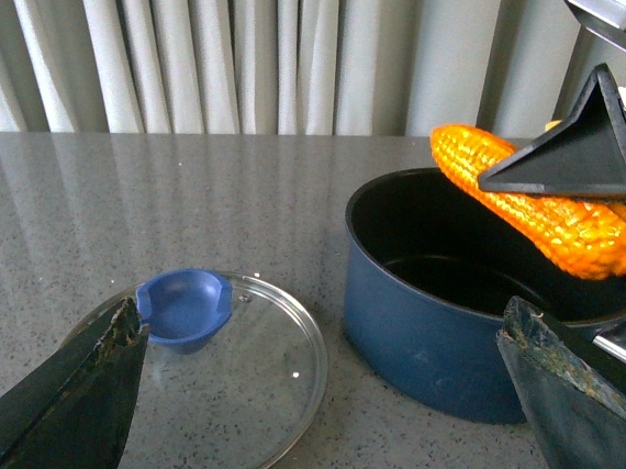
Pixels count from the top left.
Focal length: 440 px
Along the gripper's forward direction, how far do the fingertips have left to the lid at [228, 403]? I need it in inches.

approx. 3.5 inches

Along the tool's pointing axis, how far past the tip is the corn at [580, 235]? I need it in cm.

approx. 6.7 centimeters

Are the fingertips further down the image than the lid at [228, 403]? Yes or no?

no

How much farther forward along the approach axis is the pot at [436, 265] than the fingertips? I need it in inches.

approx. 8.7 inches

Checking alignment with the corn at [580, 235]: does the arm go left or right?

right

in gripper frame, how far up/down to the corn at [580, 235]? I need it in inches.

down by 1.0 inches

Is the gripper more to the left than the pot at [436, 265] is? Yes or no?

yes

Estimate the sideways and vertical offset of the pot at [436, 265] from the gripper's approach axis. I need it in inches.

right by 5.1 inches; down by 6.1 inches

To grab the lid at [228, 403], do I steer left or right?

left

